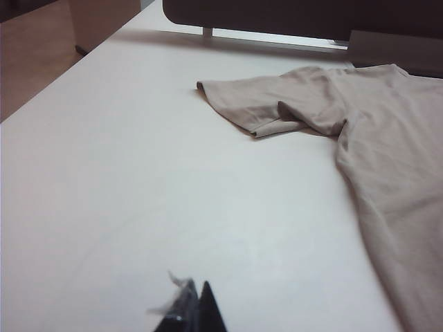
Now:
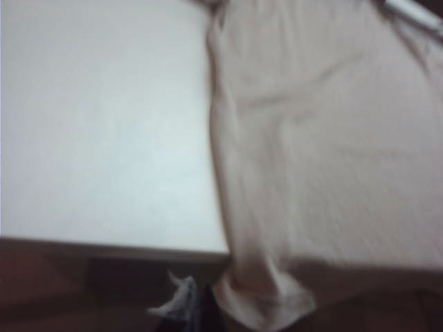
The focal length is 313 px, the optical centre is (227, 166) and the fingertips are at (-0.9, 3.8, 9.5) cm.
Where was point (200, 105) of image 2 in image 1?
[348, 223]
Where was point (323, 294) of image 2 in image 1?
out of view
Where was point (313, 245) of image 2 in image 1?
out of view
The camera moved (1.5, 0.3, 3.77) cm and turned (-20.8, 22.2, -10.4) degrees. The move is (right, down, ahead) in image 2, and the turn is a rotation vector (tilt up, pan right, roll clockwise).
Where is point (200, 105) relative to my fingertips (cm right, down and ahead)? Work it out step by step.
Same point in image 1: (348, 223)
Lens distortion: small
With the camera's turn undone = (348, 223) rotated by (20.8, -22.2, 10.4) degrees = (219, 116)
Shift in x = 219 − 200 = 19 px
Pixels from centre = 219 − 227 = -8 px
Depth = (focal length × move right − pixels from centre × move ahead) ÷ shift = (313 × 1.5 − (-8) × 3.77) ÷ 19 = (469.5 − (-30.16)) ÷ 19 = 499.66 ÷ 19 = 26.3 cm
Right of the camera = (x − centre x) × depth ÷ focal length = (200 − 227) × 26.3 ÷ 313 = -2.3 cm
Down from the camera = (y − centre y) × depth ÷ focal length = (105 − 166) × 26.3 ÷ 313 = -5.1 cm
Offset = (right, down, depth) − fingertips = (-2.3, -5.1, 26.3) − (-0.9, 3.8, 9.5) = (-1.4, -8.9, 16.8) cm
Between the fingers? no
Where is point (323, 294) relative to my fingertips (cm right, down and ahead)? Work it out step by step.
Same point in image 1: out of view, so can't triangulate
Estimated depth ≈ 27.6 cm
Right of the camera = (x − centre x) × depth ÷ focal length = (323 − 227) × 27.6 ÷ 313 = 8.5 cm
Down from the camera = (y − centre y) × depth ÷ focal length = (294 − 166) × 27.6 ÷ 313 = 11.3 cm
Offset = (right, down, depth) − fingertips = (8.5, 11.3, 27.6) − (-0.9, 3.8, 9.5) = (9.4, 7.5, 18.1) cm
Between the fingers? no
